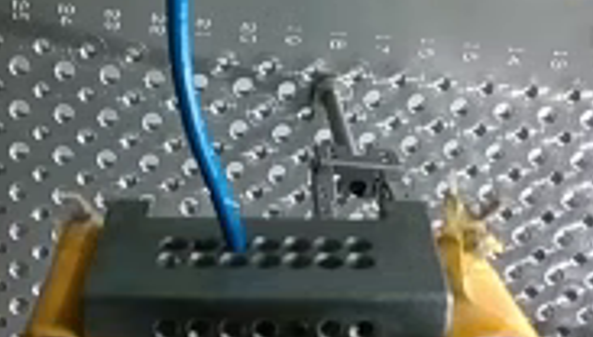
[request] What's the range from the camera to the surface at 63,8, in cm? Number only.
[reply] 45.1
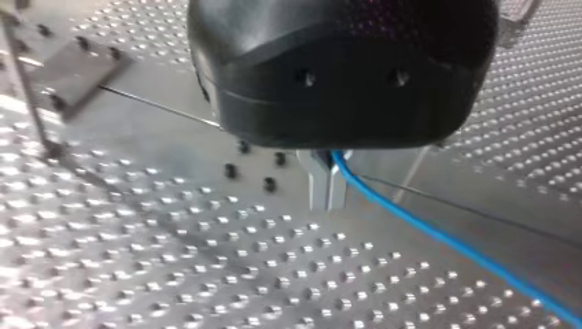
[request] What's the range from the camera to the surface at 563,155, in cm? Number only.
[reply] 41.8
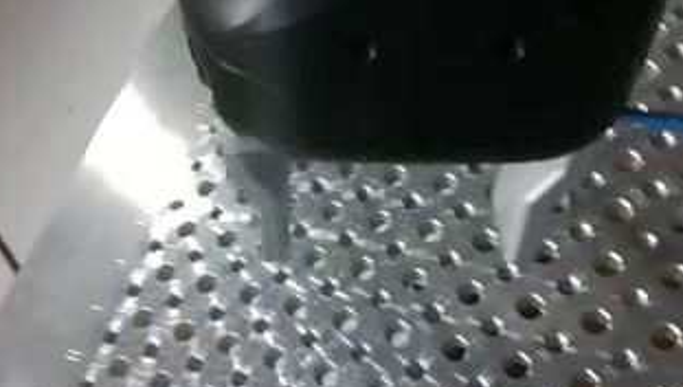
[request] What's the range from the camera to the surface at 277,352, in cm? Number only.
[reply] 23.2
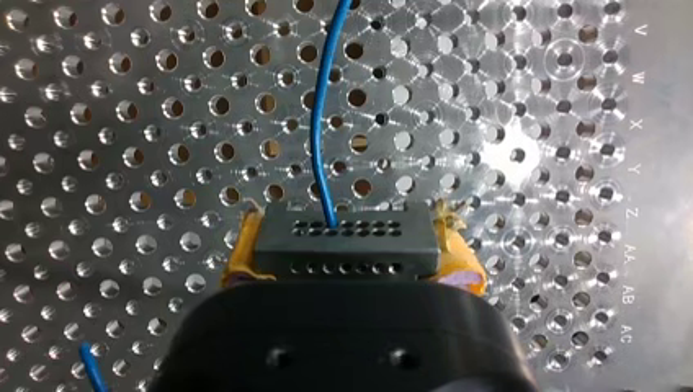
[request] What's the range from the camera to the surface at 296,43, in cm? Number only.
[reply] 21.2
